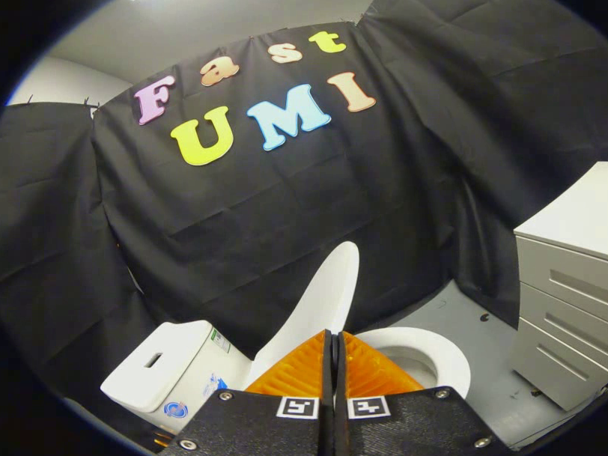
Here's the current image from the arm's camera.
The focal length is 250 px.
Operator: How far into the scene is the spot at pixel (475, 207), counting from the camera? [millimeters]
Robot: Close to 923 millimetres.
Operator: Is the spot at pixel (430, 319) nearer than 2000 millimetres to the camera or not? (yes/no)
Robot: Yes.
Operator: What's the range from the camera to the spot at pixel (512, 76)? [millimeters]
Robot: The camera is 455 millimetres from the spot at pixel (512, 76).
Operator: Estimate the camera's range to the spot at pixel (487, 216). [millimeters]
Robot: That's 873 millimetres.
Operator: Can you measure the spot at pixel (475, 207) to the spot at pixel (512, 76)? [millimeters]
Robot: Best guess: 711 millimetres.
